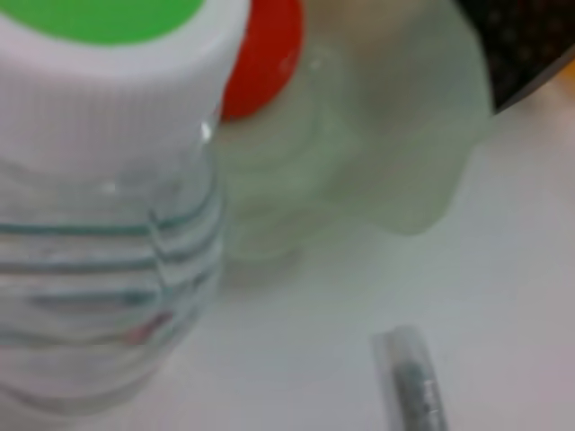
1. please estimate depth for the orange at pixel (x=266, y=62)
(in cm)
24.0 centimetres.
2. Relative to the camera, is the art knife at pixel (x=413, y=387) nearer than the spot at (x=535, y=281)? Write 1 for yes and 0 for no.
1
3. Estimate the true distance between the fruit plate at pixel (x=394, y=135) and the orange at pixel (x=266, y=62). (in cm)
7.4 centimetres.
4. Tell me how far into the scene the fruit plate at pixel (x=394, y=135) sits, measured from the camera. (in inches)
10.6 inches.
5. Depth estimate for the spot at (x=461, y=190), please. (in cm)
30.6 centimetres.
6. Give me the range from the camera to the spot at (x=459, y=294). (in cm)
27.5 centimetres.
